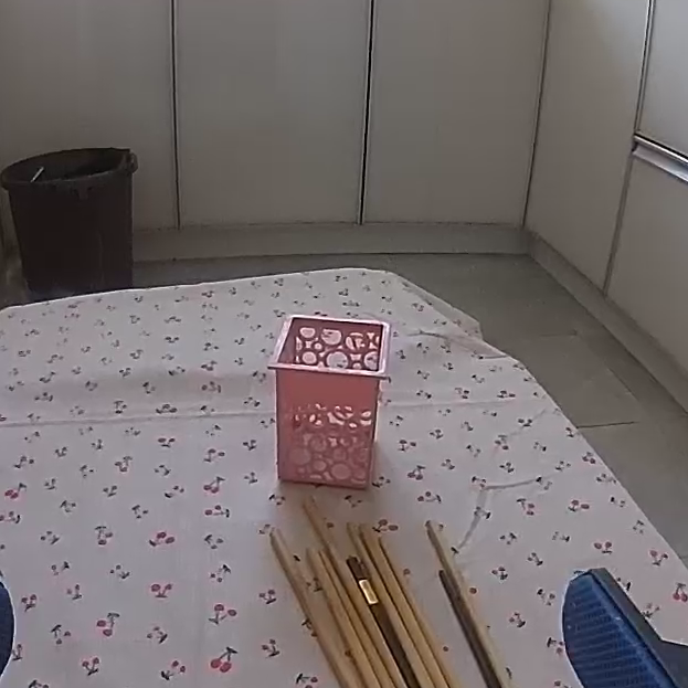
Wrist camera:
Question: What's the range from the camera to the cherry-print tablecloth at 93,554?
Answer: 429 mm

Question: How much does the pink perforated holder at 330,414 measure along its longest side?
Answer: 123 mm

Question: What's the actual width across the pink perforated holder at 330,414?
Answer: 69 mm

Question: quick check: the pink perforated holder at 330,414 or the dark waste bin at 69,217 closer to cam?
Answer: the pink perforated holder

